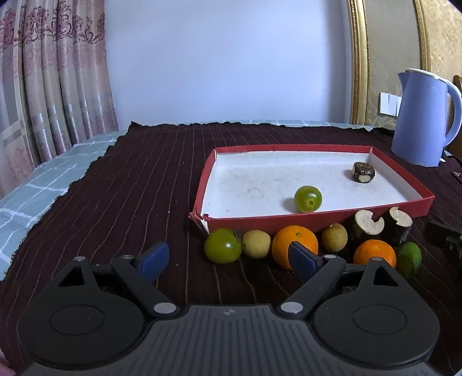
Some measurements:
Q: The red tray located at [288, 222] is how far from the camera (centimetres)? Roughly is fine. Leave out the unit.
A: 20
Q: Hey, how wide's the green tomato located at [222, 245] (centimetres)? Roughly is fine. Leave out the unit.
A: 3
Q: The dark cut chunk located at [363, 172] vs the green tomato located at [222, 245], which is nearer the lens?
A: green tomato
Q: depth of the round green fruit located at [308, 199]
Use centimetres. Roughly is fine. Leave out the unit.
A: 24
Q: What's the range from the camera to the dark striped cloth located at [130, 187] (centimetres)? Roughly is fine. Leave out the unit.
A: 33
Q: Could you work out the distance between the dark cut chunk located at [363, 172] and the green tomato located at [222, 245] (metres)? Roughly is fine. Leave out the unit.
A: 0.26
